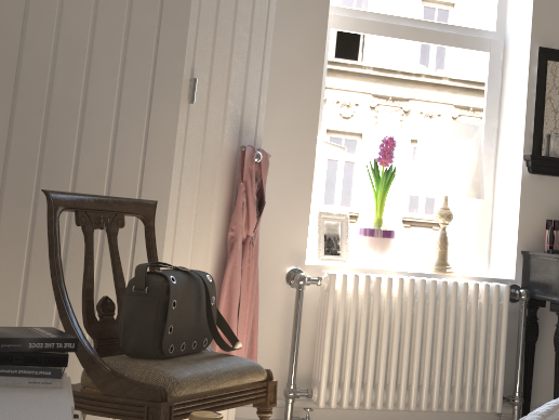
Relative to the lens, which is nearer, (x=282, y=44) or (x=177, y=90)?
(x=177, y=90)

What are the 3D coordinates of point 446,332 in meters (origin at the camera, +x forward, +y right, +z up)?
(3.95, 0.68, -0.50)

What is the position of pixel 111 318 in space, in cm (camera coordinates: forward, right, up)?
(277, -47, -30)

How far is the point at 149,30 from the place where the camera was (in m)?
3.13

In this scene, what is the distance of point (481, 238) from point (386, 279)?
0.74 m

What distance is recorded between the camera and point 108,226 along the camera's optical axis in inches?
111

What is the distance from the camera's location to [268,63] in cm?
359

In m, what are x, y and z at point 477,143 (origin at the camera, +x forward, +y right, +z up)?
(4.07, 0.86, 0.29)

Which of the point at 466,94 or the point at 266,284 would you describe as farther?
the point at 466,94

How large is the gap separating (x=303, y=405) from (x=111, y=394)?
162 centimetres

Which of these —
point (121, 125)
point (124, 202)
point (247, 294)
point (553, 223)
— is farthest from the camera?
point (553, 223)

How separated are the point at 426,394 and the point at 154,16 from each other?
1.86 metres

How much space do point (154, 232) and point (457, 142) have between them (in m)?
1.60

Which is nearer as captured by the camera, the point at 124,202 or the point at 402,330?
the point at 124,202

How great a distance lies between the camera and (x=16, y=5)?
3.03 metres

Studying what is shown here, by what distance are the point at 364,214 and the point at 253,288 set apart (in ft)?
2.88

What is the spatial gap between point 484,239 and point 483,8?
1.09m

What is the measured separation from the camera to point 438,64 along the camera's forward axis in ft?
14.2

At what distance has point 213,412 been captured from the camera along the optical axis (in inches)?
40.8

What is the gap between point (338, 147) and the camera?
4.16 m

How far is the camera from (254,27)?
3488 millimetres

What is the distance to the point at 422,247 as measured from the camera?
432 centimetres

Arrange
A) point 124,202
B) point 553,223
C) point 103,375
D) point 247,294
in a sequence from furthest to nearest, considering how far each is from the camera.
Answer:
1. point 553,223
2. point 247,294
3. point 124,202
4. point 103,375
